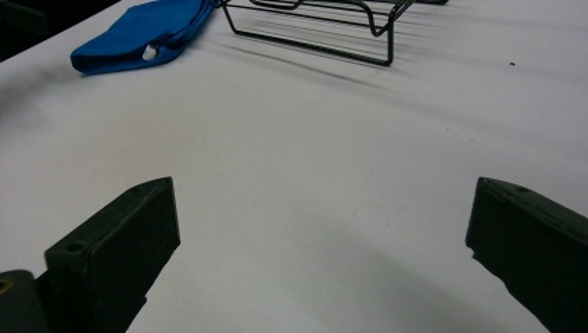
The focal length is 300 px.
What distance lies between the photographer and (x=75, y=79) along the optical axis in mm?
372

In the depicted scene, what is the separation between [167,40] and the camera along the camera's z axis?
0.342m

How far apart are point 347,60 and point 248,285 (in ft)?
0.651

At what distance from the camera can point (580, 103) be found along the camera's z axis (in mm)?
174

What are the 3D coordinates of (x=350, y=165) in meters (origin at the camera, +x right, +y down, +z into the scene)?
(0.035, 0.000, 0.184)

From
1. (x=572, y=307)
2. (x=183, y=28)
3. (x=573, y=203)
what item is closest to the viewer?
(x=572, y=307)

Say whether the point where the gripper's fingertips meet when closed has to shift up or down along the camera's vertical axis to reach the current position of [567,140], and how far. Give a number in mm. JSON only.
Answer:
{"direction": "up", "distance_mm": 20}

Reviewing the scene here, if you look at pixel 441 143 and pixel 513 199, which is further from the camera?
pixel 441 143

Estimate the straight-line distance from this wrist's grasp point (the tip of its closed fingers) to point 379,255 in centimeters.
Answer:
5.8

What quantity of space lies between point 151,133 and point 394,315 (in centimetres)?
22.7

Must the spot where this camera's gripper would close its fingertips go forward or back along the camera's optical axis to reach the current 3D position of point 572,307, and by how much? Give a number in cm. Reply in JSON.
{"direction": "back", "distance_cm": 5.1}

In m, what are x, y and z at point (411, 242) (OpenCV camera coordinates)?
(0.057, 0.037, 0.145)

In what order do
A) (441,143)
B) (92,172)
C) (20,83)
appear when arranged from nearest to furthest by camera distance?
(441,143) → (92,172) → (20,83)

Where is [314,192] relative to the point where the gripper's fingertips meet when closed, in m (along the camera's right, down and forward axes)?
(0.003, 0.009, 0.065)

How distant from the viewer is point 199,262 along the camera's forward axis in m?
0.165

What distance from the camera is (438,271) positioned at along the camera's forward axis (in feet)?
0.439

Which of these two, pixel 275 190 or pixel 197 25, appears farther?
pixel 197 25

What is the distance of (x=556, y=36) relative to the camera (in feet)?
0.711

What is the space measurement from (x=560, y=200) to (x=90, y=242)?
18.6 cm

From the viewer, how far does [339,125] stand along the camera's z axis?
0.209 meters

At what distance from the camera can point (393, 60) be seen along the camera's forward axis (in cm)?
23.9

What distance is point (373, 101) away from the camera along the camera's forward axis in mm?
217

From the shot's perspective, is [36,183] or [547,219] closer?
[547,219]

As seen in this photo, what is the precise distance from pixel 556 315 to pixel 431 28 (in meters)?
0.257

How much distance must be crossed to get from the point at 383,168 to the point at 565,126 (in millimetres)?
102

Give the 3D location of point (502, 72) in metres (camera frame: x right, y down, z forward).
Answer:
(0.144, -0.064, 0.206)

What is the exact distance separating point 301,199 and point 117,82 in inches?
11.18
